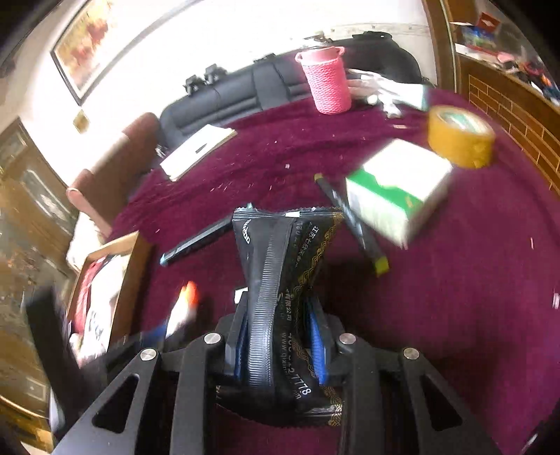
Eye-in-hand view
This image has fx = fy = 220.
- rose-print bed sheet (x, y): rose-print bed sheet not found
- true distance the spot at pixel x=218, y=271 to the black packet seen at x=280, y=279: 6 inches
- the green-and-white carton camera depth: 7 inches
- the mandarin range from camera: not in this picture
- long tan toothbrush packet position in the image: not in the image
- range the spot at pixel x=264, y=153 to the spot at pixel x=283, y=344: 14 inches
